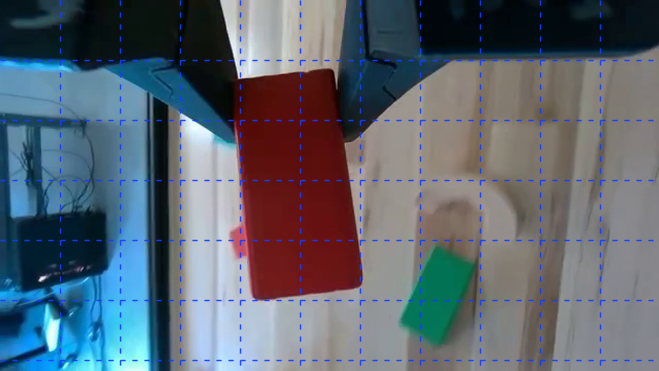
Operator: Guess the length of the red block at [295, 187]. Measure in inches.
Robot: About 2.3 in.
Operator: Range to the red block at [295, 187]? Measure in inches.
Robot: About 3.4 in.
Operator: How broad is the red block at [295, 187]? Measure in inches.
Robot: About 1.1 in.
